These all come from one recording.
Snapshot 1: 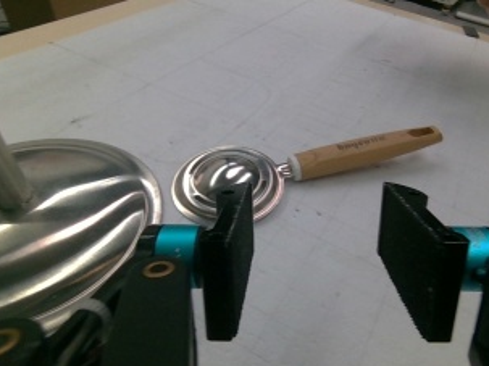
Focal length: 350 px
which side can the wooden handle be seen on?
right
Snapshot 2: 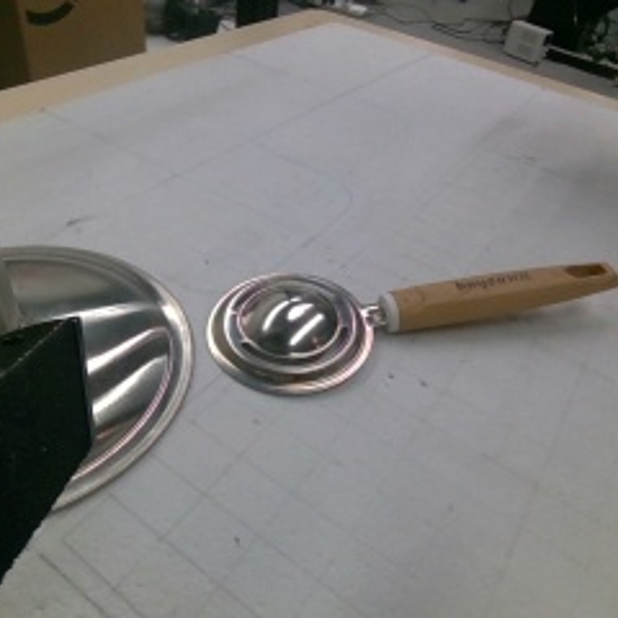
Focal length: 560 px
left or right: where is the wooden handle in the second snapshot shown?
right
